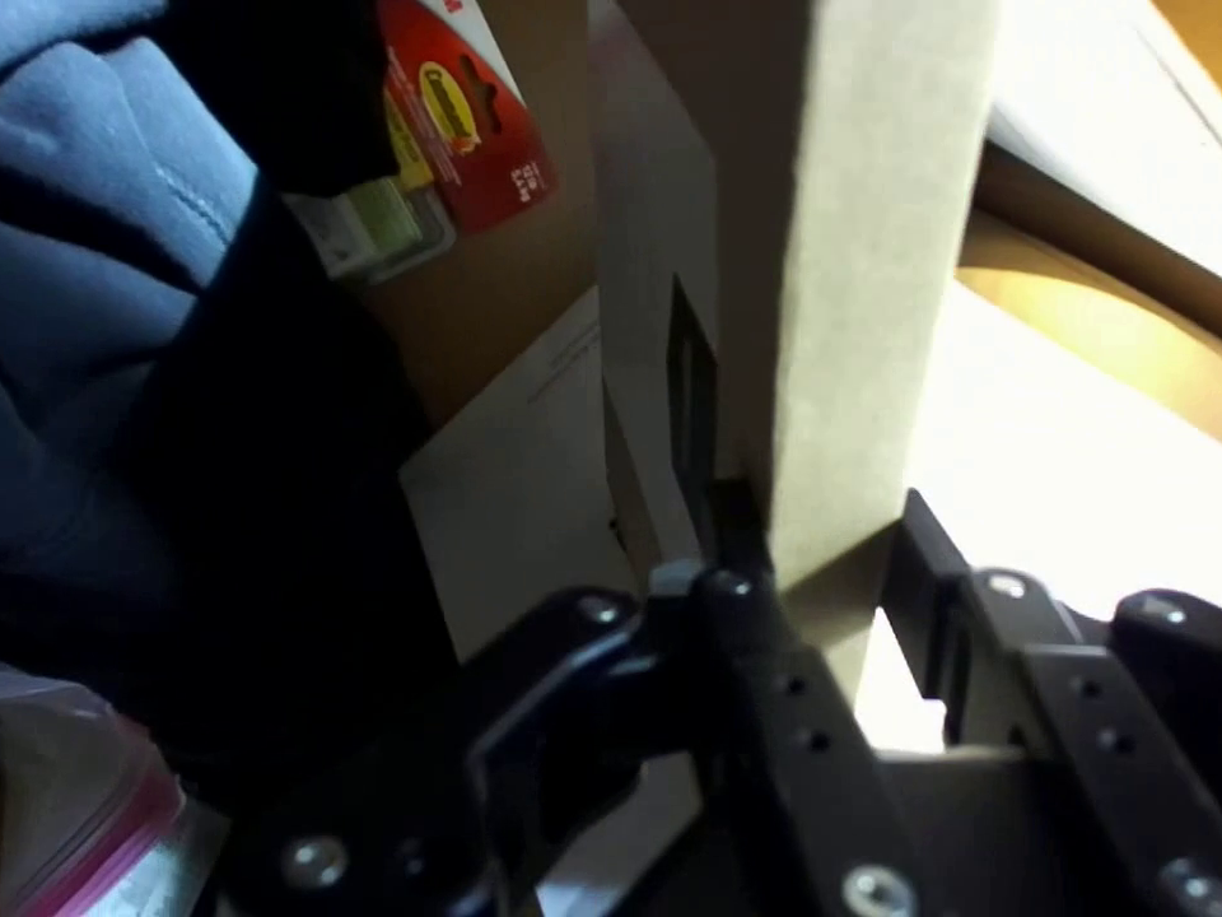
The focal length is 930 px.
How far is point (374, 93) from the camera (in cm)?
34.9
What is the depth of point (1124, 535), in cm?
23.2
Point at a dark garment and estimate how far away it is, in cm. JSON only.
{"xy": [130, 422], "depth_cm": 24.9}
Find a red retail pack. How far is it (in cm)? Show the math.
Position in the image: (452, 87)
Opposite edges: (409, 125), (509, 76)
Apparent size = sqrt((509 - 409)^2 + (125 - 76)^2) = 111 px
Physical size ≈ 4.5 cm
Distance from the camera = focal length * physical size / apparent size = 930 * 4.5 / 111 = 37.7 cm
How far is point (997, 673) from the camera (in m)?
0.115
